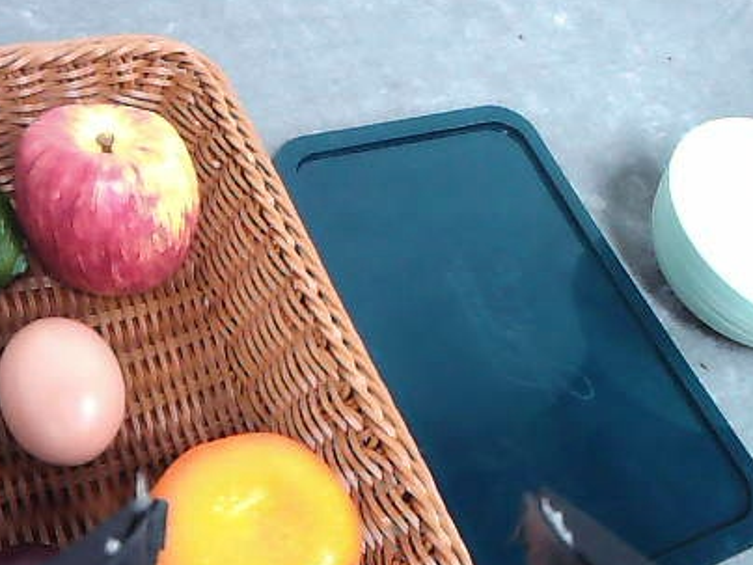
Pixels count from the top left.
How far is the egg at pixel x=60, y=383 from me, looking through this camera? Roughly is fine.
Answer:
Approximately 301 millimetres
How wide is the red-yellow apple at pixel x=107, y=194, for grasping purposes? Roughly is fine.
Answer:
Approximately 68 millimetres
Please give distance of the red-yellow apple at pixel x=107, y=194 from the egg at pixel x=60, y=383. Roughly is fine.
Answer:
Approximately 71 millimetres
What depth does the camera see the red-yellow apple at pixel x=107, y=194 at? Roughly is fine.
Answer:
Approximately 315 millimetres
